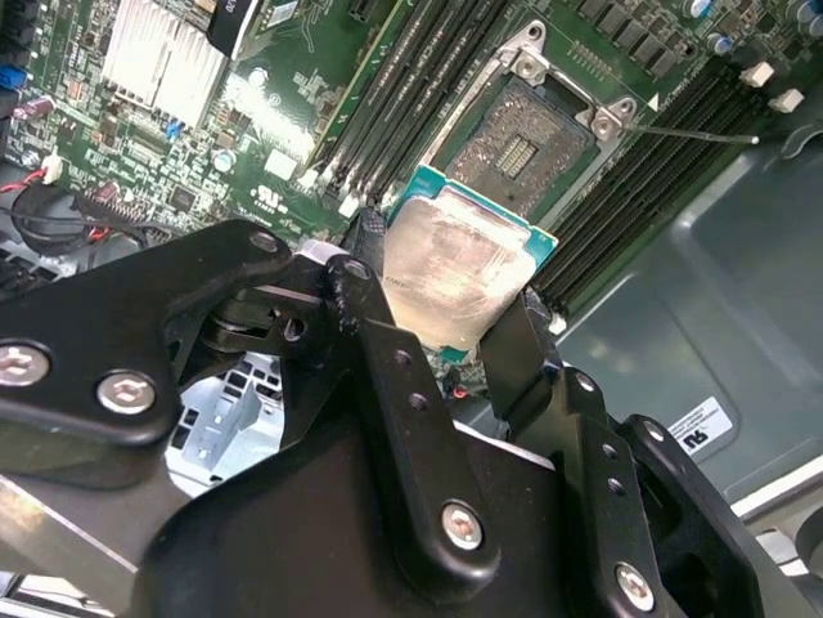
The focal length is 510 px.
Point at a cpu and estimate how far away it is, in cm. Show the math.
Location: (455, 278)
Endpoints: (386, 232), (510, 304)
Size in pixels = √((510 − 386)² + (304 − 232)²) = 143 px
Physical size ≈ 4.1 cm
Distance from the camera = focal length × physical size / size in pixels = 510 × 4.1 / 143 = 14.6 cm
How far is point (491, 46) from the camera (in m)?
0.222
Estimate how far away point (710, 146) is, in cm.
24.3
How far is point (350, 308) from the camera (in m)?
0.096
